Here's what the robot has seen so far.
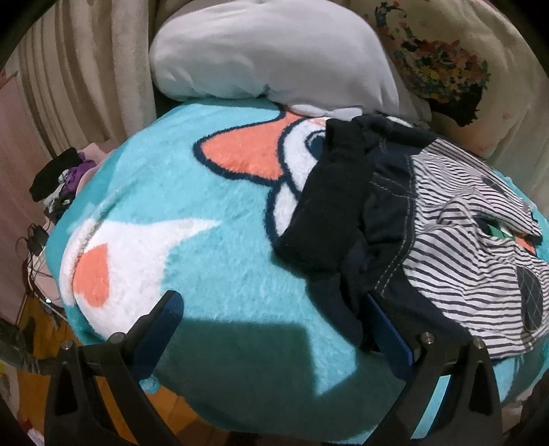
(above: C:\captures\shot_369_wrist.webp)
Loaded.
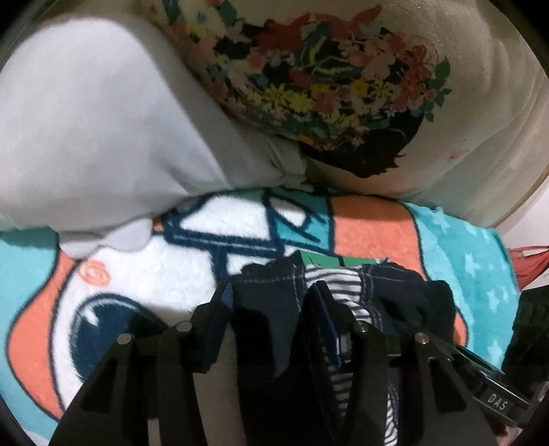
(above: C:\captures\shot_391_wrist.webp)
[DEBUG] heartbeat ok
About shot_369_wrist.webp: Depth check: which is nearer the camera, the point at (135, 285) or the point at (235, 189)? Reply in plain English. Going with the point at (135, 285).
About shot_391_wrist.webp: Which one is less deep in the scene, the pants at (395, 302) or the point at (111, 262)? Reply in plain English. The pants at (395, 302) is nearer the lens.
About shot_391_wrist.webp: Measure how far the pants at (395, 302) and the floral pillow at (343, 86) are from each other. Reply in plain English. About 13.3 cm, straight-line.
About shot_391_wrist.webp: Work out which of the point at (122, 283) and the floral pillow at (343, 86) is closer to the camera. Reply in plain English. The floral pillow at (343, 86), it seems.
